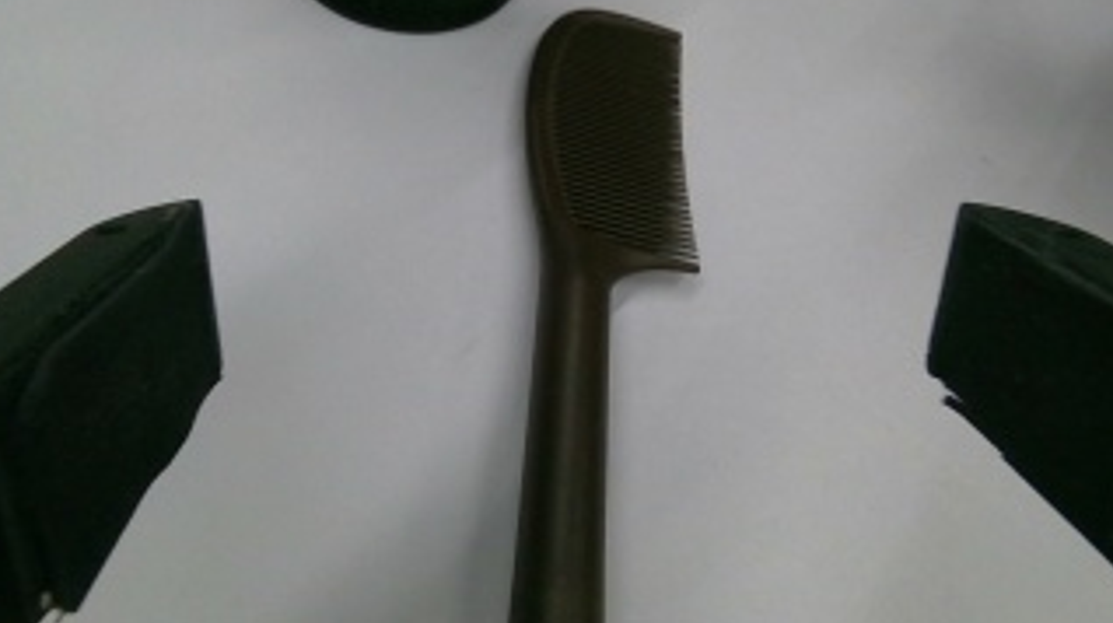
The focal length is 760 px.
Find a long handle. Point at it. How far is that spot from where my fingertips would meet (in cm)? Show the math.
Where the fingertips would meet: pixel (592, 244), depth ≈ 11.2 cm
Long handle: pixel (565, 488), depth ≈ 16.0 cm
Ahead = object depth - fingertip depth = 16.0 - 11.2 = 4.8 cm
Right of the fingertips ≈ -0.1 cm
Down from the fingertips ≈ 5.2 cm
Total distance = √(ahead² + right² + down²) = √(4.8² + (-0.1)² + 5.2²) = 7.1 cm
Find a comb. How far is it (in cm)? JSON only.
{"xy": [603, 71], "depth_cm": 25.2}
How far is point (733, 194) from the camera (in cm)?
23.9
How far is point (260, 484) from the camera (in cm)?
16.6
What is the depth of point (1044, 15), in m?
0.330
